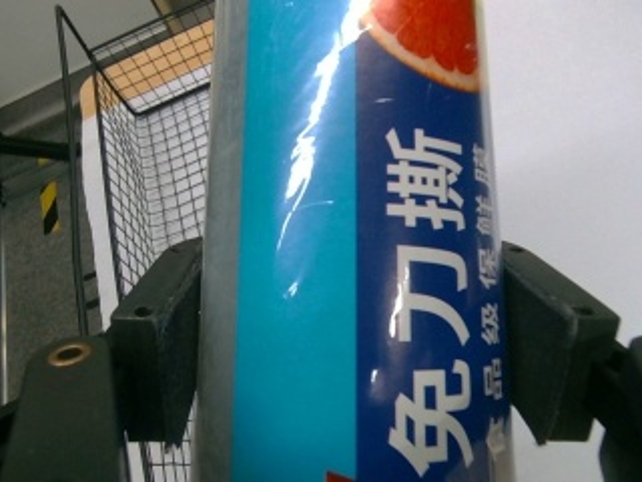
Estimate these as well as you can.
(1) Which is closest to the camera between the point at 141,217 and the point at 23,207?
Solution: The point at 141,217.
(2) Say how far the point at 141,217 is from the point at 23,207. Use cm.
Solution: ~119.0 centimetres.
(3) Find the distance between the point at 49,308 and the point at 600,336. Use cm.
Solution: ~126.9 centimetres.
